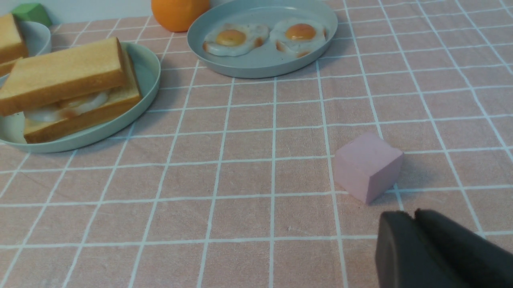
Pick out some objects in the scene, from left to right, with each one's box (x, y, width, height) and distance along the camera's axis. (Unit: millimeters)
light green plate: [0, 42, 161, 111], 441 mm
toast sandwich: [0, 37, 142, 107], 357 mm
toast sandwich: [0, 13, 29, 64], 453 mm
light green plate: [0, 21, 52, 67], 515 mm
fried egg: [24, 91, 85, 31], 363 mm
light green plate: [187, 0, 151, 78], 433 mm
fried egg: [203, 23, 67, 34], 458 mm
fried egg: [269, 18, 58, 40], 450 mm
pink cube: [334, 132, 70, 72], 256 mm

